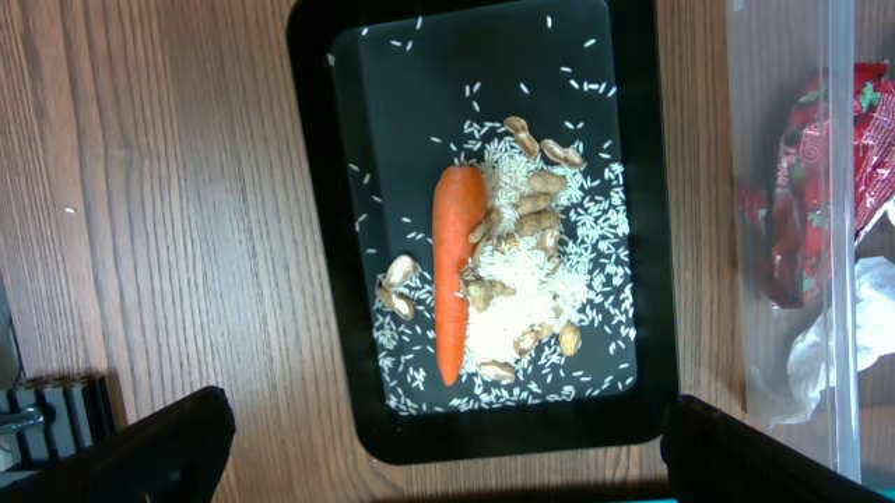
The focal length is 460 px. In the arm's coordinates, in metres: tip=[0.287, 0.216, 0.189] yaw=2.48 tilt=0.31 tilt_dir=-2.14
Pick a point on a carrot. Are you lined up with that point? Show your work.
Carrot: at (456, 273)
Going straight down, the gripper lands at: (455, 270)
Offset right in the image ≈ 0.001 m
Offset up in the image ≈ -0.002 m
Image right, in the arm's axes = (cos(yaw), sin(yaw)) = (cos(2.48), sin(2.48)) = (-0.789, 0.614)
Image up, in the arm's axes = (-sin(yaw), cos(yaw)) = (-0.614, -0.789)
Move = offset right × image right + offset up × image up = 0.001 × (-0.789, 0.614) + (-0.002) × (-0.614, -0.789) = (0.000, 0.002) m
Target = tip + move = (0.287, 0.216) + (0.000, 0.002) = (0.287, 0.218) m
Distance to move = √(0.000² + 0.002²) = 0.002 m
Lined up (within 0.02 m)? 0.002 < 0.02, so yes
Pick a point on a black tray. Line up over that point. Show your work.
Black tray: at (333, 210)
Going straight down, the gripper lands at: (455, 270)
Offset right in the image ≈ -0.077 m
Offset up in the image ≈ 0.032 m
Image right, in the arm's axes = (cos(yaw), sin(yaw)) = (cos(2.48), sin(2.48)) = (-0.789, 0.614)
Image up, in the arm's axes = (-sin(yaw), cos(yaw)) = (-0.614, -0.789)
Move = offset right × image right + offset up × image up = -0.077 × (-0.789, 0.614) + 0.032 × (-0.614, -0.789) = (0.041, -0.073) m
Target = tip + move = (0.287, 0.216) + (0.041, -0.073) = (0.328, 0.143) m
Distance to move = √(0.041² + (-0.073)²) = 0.084 m
Lined up before the move (within 0.02 m)? 0.084 ≥ 0.02, so no
